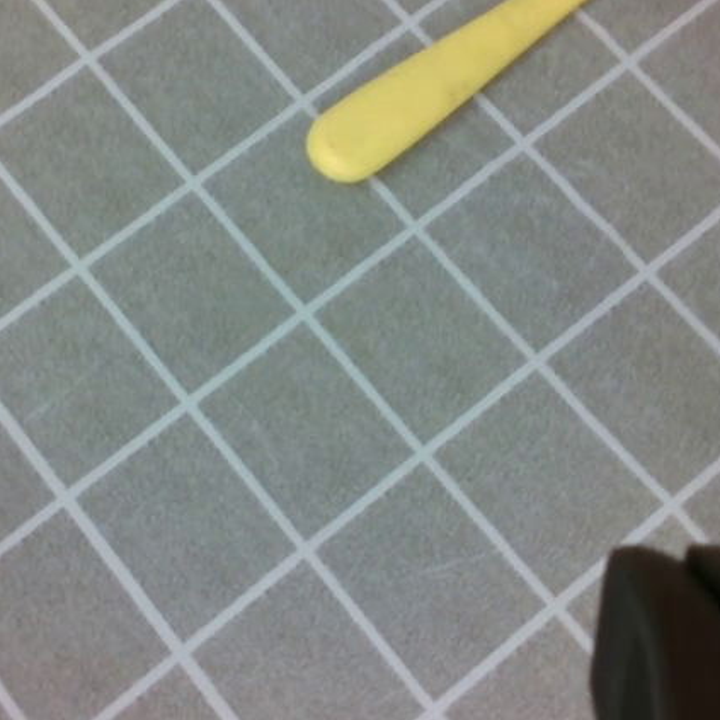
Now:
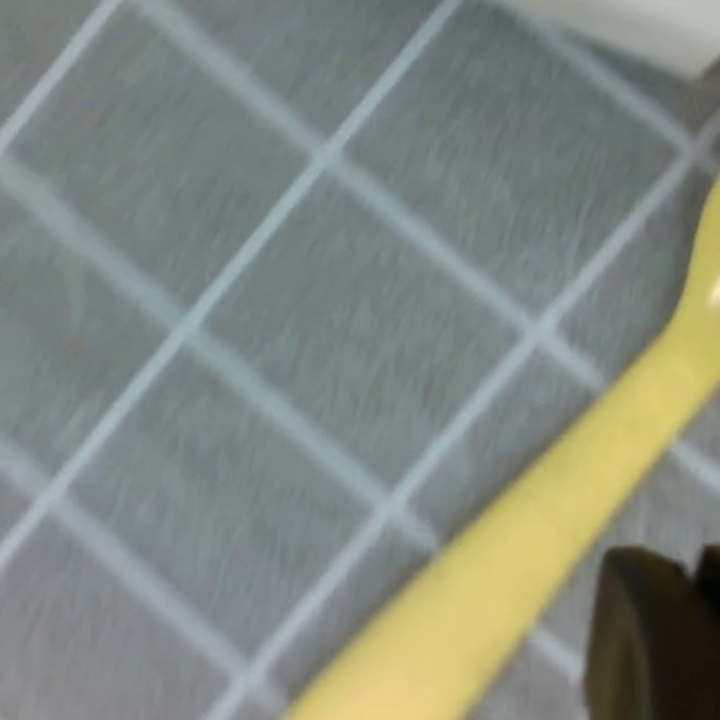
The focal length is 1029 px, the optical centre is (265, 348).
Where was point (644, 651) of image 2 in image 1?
on the gripper
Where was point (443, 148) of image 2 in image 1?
out of view
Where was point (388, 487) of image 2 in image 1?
[410, 12]
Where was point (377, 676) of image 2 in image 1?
[389, 88]
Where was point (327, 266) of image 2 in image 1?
out of view
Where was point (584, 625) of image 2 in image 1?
[514, 102]
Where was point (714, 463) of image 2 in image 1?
[603, 28]
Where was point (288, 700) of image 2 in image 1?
[325, 118]
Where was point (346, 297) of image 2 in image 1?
out of view
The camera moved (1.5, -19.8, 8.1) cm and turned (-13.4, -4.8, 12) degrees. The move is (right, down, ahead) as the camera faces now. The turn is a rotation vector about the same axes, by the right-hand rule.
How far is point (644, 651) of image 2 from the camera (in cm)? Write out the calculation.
Same point in image 1: it moves with the camera, so can't triangulate
Depth ~ 9.3 cm
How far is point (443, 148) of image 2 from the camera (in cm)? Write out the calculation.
Same point in image 1: out of view, so can't triangulate
Depth ~ 18.7 cm
